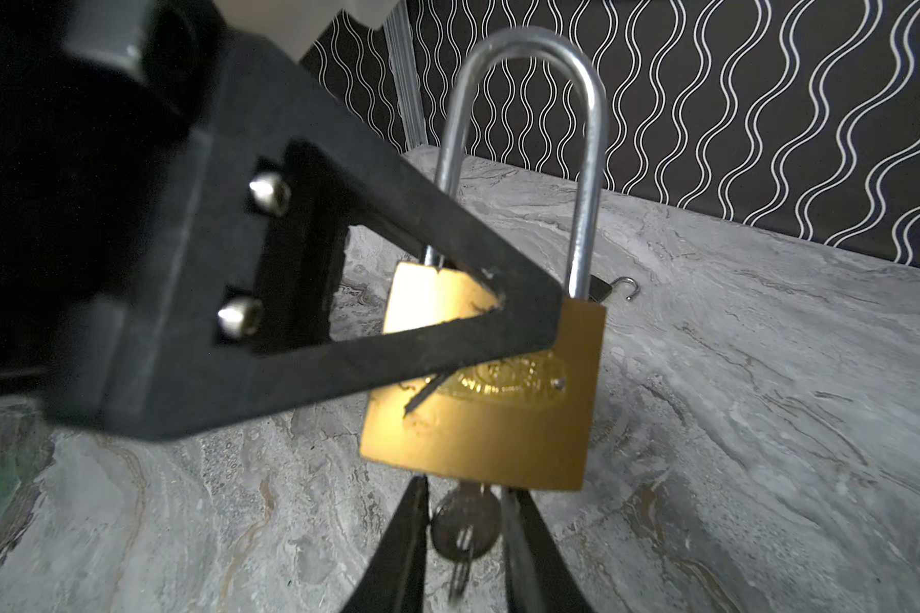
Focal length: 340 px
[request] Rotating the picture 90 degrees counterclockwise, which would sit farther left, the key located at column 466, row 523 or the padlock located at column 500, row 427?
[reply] the padlock
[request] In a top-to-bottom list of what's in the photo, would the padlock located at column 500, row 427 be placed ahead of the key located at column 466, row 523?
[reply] yes
